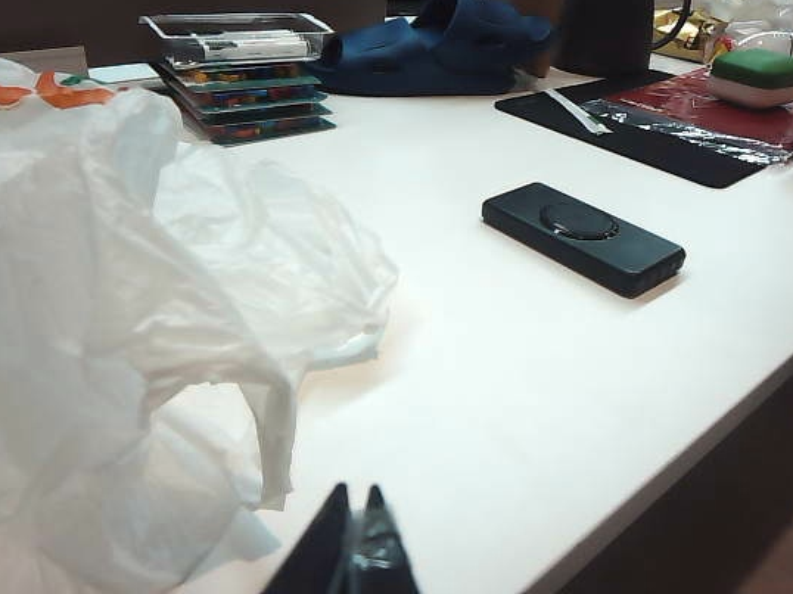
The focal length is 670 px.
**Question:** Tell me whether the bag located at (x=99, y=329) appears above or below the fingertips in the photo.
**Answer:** In the photo, the bag located at (x=99, y=329) is above the fingertips.

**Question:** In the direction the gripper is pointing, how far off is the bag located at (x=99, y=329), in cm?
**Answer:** Roughly 9.8 cm.

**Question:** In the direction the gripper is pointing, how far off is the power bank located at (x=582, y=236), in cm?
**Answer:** Roughly 35.3 cm.

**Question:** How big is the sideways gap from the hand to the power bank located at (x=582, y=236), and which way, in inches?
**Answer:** Probably 4.7 in right.

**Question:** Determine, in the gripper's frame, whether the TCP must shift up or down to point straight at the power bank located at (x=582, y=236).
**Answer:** For pointing at the power bank located at (x=582, y=236), the required vertical shift in the gripper's frame is down.

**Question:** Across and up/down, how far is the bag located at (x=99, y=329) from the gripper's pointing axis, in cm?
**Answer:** Aligning the claw with the bag located at (x=99, y=329) in the gripper frame takes 8.8 cm left and 4.2 cm down.

